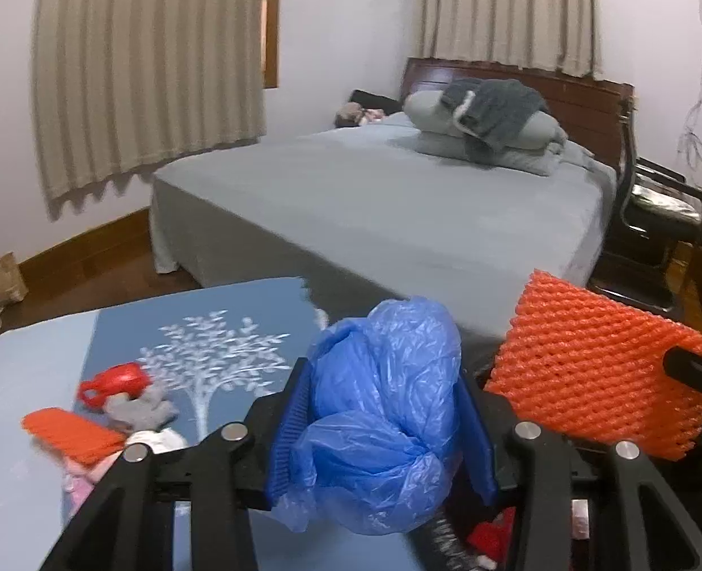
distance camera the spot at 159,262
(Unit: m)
1.53
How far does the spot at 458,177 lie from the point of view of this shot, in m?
1.18
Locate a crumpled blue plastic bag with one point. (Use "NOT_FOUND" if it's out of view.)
386,416
